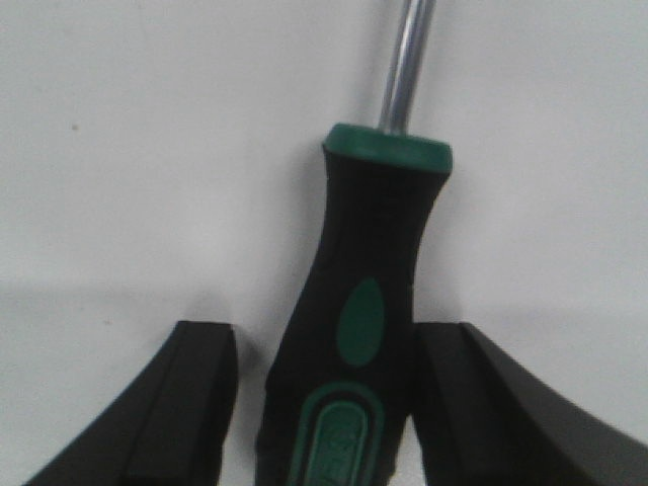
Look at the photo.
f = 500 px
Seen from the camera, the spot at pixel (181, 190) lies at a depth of 11.3 centimeters.
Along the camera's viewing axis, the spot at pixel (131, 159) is 11.1 centimeters out.
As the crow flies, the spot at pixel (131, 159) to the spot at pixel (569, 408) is 9.7 centimeters.
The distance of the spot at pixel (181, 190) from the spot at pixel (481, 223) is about 6.9 centimeters.
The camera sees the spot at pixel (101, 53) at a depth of 10.6 centimeters.
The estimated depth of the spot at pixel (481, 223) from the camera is 11.7 centimeters.
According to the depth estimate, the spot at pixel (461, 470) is 7.8 centimeters from the camera.
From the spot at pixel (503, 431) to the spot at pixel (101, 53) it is 10.6 centimeters.
